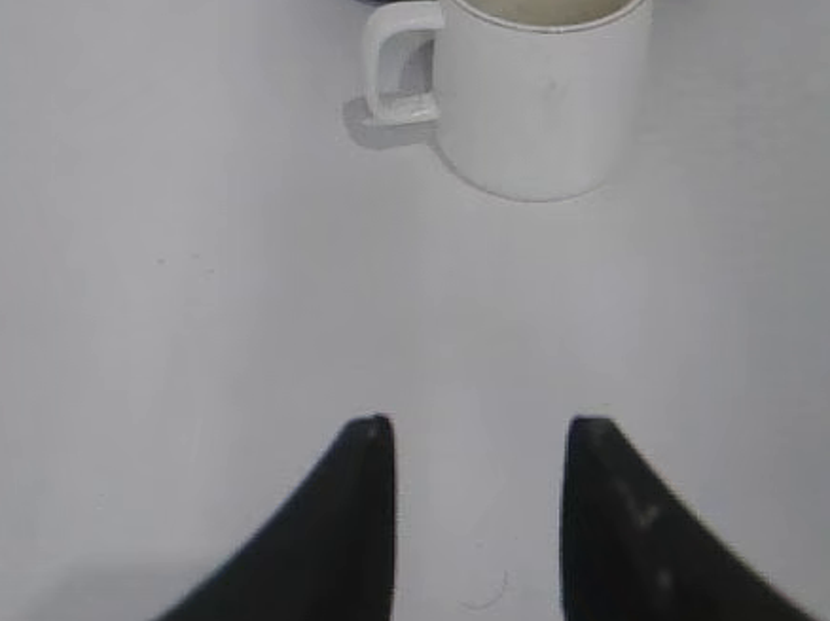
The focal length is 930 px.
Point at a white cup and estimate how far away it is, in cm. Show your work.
Pixel: (525, 114)
Opposite edges: (366, 28), (645, 72)
Size in the image = √((645 − 366)² + (72 − 28)²) = 282 px
Actual size ≈ 11.1 cm
Distance from the camera = focal length × actual size ÷ size in the image = 930 × 11.1 ÷ 282 = 36.6 cm
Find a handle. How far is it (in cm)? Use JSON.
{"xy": [395, 19], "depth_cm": 35.7}
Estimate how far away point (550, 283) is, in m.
0.361
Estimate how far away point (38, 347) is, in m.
0.342
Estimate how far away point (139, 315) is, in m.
0.351
